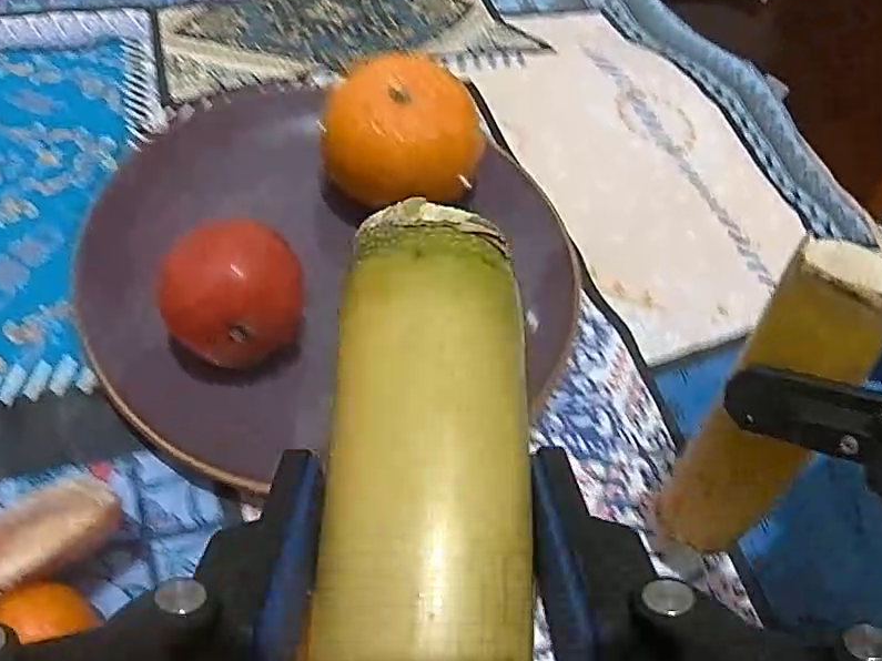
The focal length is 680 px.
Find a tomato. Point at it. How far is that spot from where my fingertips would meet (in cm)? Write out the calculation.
Where the fingertips would meet: at (427, 473), depth ≈ 13.1 cm
Tomato: at (232, 277), depth ≈ 21.2 cm
Ahead = object depth − fingertip depth = 21.2 − 13.1 = 8.1 cm
Right of the fingertips ≈ -6.2 cm
Down from the fingertips ≈ -4.0 cm
Straight-line distance = √(ahead² + right² + down²) = √(8.1² + (-6.2)² + (-4.0)²) = 11.0 cm
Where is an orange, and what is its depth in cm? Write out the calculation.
Position in the image: (398, 128)
Opposite edges: (322, 134), (479, 124)
Size in pixels = √((479 − 322)² + (134 − 124)²) = 157 px
Real size ≈ 6.3 cm
Distance = focal length × real size / size in pixels = 680 × 6.3 / 157 = 27.3 cm
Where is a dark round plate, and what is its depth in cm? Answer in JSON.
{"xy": [244, 152], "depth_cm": 29.0}
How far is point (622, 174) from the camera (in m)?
0.352
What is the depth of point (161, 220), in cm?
26.2
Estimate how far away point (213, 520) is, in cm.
20.5
